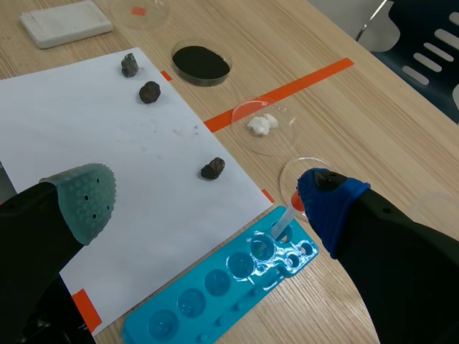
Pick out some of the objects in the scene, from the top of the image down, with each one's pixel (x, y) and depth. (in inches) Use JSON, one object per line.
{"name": "black chair", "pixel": [418, 47], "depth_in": 40.6}
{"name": "black powder", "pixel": [201, 63], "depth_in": 16.3}
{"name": "dark rock", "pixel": [129, 64], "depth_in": 14.3}
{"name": "clear petri dish", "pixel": [193, 64], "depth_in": 16.1}
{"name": "dark rock", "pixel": [150, 92], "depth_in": 13.7}
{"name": "orange tape strip", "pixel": [224, 120], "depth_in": 14.7}
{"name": "white rock", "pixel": [273, 122], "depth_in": 14.9}
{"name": "white rock", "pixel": [259, 126], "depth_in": 14.3}
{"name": "clear petri dish", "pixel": [279, 140], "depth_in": 14.9}
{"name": "clear petri dish", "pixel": [294, 169], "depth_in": 14.1}
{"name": "dark rock", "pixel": [211, 170], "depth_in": 12.3}
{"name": "white paper sheet", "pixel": [180, 193], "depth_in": 12.1}
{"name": "clear petri dish", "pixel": [438, 211], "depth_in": 14.9}
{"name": "orange tape strip", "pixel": [81, 299], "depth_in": 9.4}
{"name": "blue plastic tray", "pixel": [203, 303], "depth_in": 7.6}

